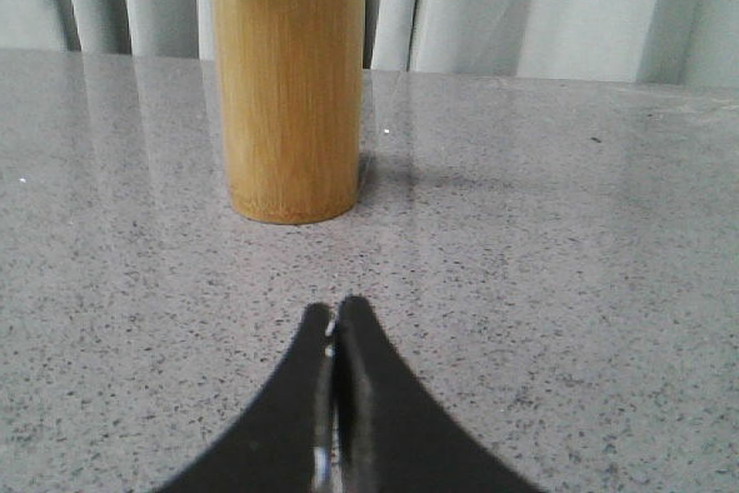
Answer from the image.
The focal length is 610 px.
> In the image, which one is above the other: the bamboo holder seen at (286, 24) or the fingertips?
The bamboo holder seen at (286, 24)
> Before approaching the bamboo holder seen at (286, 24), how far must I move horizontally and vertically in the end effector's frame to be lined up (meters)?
Left by 0.028 m, up by 0.036 m
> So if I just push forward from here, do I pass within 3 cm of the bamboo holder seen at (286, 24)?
No
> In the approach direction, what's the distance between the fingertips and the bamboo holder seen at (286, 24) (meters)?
~0.205 m
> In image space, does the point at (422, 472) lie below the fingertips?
Yes
